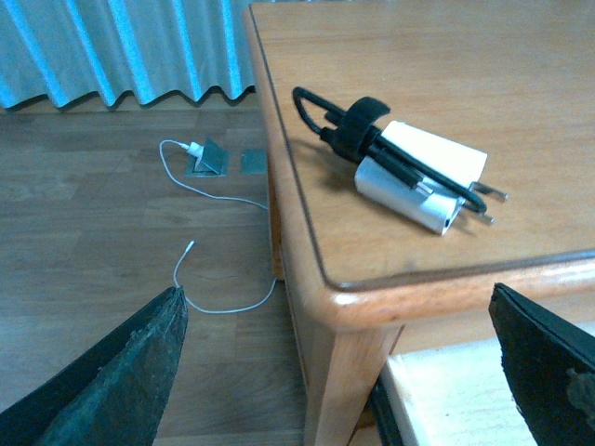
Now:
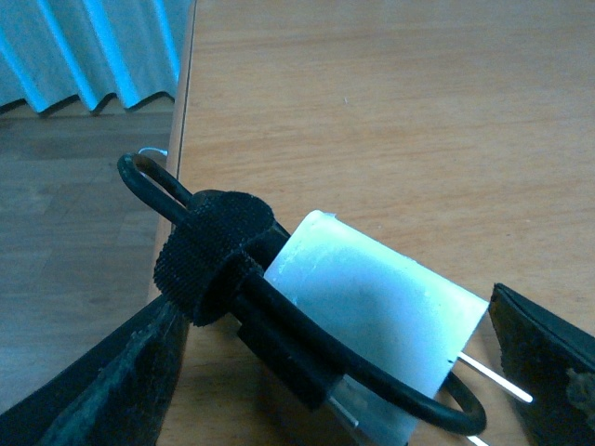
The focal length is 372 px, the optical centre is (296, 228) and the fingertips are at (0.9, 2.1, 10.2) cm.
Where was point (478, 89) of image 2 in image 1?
[474, 73]
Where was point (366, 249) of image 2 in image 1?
[426, 135]
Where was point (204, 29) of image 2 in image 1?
[265, 28]
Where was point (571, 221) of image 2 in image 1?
[534, 148]
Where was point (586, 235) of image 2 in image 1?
[543, 154]
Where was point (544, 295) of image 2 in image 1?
[516, 181]
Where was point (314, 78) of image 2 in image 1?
[358, 64]
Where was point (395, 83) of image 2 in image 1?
[416, 68]
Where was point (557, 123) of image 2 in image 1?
[528, 95]
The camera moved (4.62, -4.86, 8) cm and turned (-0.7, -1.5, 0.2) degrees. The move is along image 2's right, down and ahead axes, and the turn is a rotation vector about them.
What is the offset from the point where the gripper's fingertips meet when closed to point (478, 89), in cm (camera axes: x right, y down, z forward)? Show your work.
Same point in image 1: (474, 73)
Lens distortion: small, but the parallax is too slight for a reliable depth
Depth ≈ 20.4 cm
Right of the camera = (x - centre x) · depth / focal length = (478 - 296) · 20.4 / 372 = 10.0 cm
Down from the camera = (y - centre y) · depth / focal length = (89 - 228) · 20.4 / 372 = -7.6 cm
Offset = (right, down, depth) - fingertips = (10.0, -7.6, 20.4) - (0.9, 2.1, 10.2) = (9.1, -9.7, 10.2) cm
Between the fingers? no
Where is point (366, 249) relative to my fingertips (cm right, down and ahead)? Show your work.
Same point in image 1: (426, 135)
Lens distortion: small
With the camera's turn undone = (426, 135) rotated by (0.7, 1.5, -0.2) degrees = (437, 129)
Disparity in y = 129 - 249 = -120 px
Pixels from centre = 129 - 228 = -99 px
Depth = (focal length · move down - pixels from centre · move ahead) / disparity = (372 · (-4.86) - (-99) · 8) / (-120) = (-1807.92 - (-792)) / (-120) = -1015.92 / (-120) = 8.5 cm
Right of the camera = (x - centre x) · depth / focal length = (366 - 296) · 8.5 / 372 = 1.6 cm
Down from the camera = (y - centre y) · depth / focal length = (249 - 228) · 8.5 / 372 = 0.5 cm
Offset = (right, down, depth) - fingertips = (1.6, 0.5, 8.5) - (0.9, 2.1, 10.2) = (0.7, -1.6, -1.7) cm
Between the fingers? no
